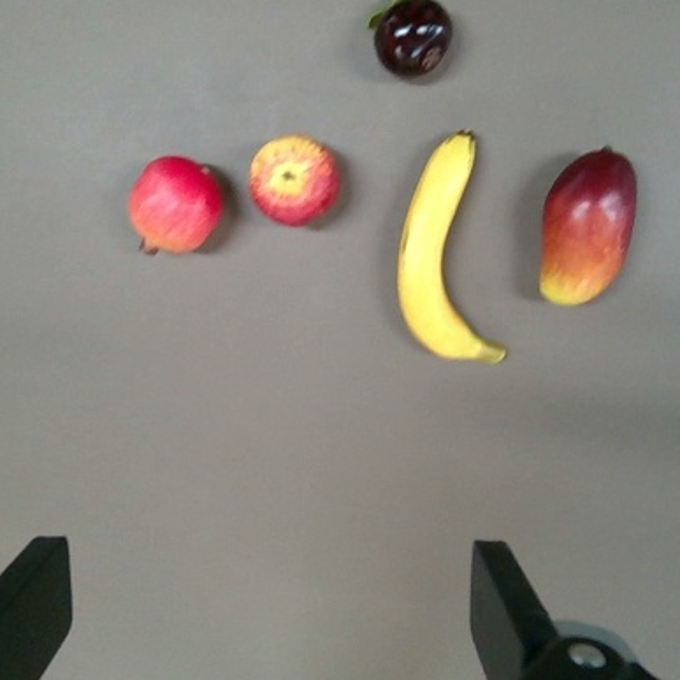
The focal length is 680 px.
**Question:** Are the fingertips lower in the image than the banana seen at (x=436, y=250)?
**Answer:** Yes

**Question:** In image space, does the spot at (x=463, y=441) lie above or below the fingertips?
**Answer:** Above

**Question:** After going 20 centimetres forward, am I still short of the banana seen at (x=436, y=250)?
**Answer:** Yes

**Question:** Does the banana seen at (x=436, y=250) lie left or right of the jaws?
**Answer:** Right

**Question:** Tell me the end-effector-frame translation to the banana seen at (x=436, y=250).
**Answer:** Right 10.9 centimetres, up 8.3 centimetres and forward 39.4 centimetres

